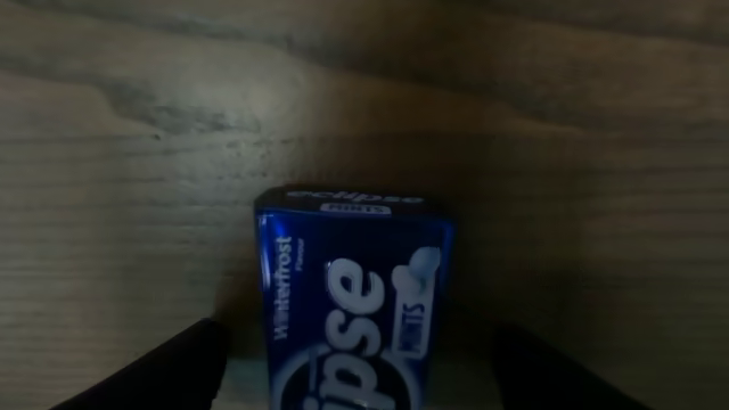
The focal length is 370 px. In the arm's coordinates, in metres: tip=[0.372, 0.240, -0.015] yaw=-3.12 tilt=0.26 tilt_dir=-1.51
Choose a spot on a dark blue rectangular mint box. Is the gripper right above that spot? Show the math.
Dark blue rectangular mint box: pixel (354, 301)
Where the gripper would land: (363, 323)
Gap right in the picture ≈ -0.002 m
Gap up in the picture ≈ 0.021 m
Picture right, in the arm's axes = (cos(yaw), sin(yaw)) = (cos(-3.12), sin(-3.12)) = (-1.000, -0.022)
Picture up, in the arm's axes = (-sin(yaw), cos(yaw)) = (0.022, -1.000)
Move = gap right * picture right + gap up * picture up = -0.002 * (-1.000, -0.022) + 0.021 * (0.022, -1.000) = (0.002, -0.021) m
Goal = tip + move = (0.372, 0.240) + (0.002, -0.021) = (0.374, 0.219) m
Distance to move = sqrt(0.002^2 + (-0.021)^2) = 0.021 m
Lined up (within 0.02 m)? 0.021 >= 0.02, so no
